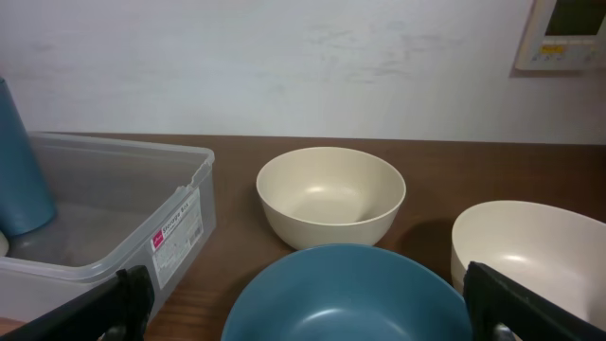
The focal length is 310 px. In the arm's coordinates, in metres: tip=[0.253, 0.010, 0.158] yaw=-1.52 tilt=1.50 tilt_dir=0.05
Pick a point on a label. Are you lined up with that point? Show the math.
Label: at (173, 241)
Spot straight below the gripper: below the picture
Error right in the picture ≈ -0.111 m
Error up in the picture ≈ 0.137 m
Picture right, in the arm's axes = (cos(yaw), sin(yaw)) = (cos(-1.52), sin(-1.52)) = (0.051, -0.999)
Picture up, in the arm's axes = (-sin(yaw), cos(yaw)) = (0.999, 0.051)
Move = error right × picture right + error up × picture up = -0.111 × (0.051, -0.999) + 0.137 × (0.999, 0.051) = (0.131, 0.118) m
Target = tip + move = (0.253, 0.010) + (0.131, 0.118) = (0.384, 0.128) m
Length of the move = √(0.131² + 0.118²) = 0.176 m
Lined up (within 0.02 m)? 0.176 ≥ 0.02, so no
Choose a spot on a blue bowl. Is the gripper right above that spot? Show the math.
Blue bowl: at (347, 293)
Spot straight below the gripper: below the picture
Error right in the picture ≈ 0.041 m
Error up in the picture ≈ 0.113 m
Picture right, in the arm's axes = (cos(yaw), sin(yaw)) = (cos(-1.52), sin(-1.52)) = (0.051, -0.999)
Picture up, in the arm's axes = (-sin(yaw), cos(yaw)) = (0.999, 0.051)
Move = error right × picture right + error up × picture up = 0.041 × (0.051, -0.999) + 0.113 × (0.999, 0.051) = (0.115, -0.035) m
Target = tip + move = (0.253, 0.010) + (0.115, -0.035) = (0.368, -0.025) m
Length of the move = √(0.115² + (-0.035)²) = 0.120 m
Lined up (within 0.02 m)? 0.120 ≥ 0.02, so no
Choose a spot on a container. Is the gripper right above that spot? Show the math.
Container: at (131, 188)
Spot straight below the gripper: below the picture
Error right in the picture ≈ -0.211 m
Error up in the picture ≈ 0.253 m
Picture right, in the arm's axes = (cos(yaw), sin(yaw)) = (cos(-1.52), sin(-1.52)) = (0.051, -0.999)
Picture up, in the arm's axes = (-sin(yaw), cos(yaw)) = (0.999, 0.051)
Move = error right × picture right + error up × picture up = -0.211 × (0.051, -0.999) + 0.253 × (0.999, 0.051) = (0.242, 0.224) m
Target = tip + move = (0.253, 0.010) + (0.242, 0.224) = (0.495, 0.234) m
Length of the move = √(0.242² + 0.224²) = 0.330 m
Lined up (within 0.02 m)? 0.330 ≥ 0.02, so no
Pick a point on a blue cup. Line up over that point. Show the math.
Blue cup: at (28, 211)
Spot straight below the gripper: below the picture
Error right in the picture ≈ -0.325 m
Error up in the picture ≈ 0.225 m
Picture right, in the arm's axes = (cos(yaw), sin(yaw)) = (cos(-1.52), sin(-1.52)) = (0.051, -0.999)
Picture up, in the arm's axes = (-sin(yaw), cos(yaw)) = (0.999, 0.051)
Move = error right × picture right + error up × picture up = -0.325 × (0.051, -0.999) + 0.225 × (0.999, 0.051) = (0.208, 0.336) m
Target = tip + move = (0.253, 0.010) + (0.208, 0.336) = (0.461, 0.346) m
Length of the move = √(0.208² + 0.336²) = 0.395 m
Lined up already (within 0.02 m)? 0.395 ≥ 0.02, so no
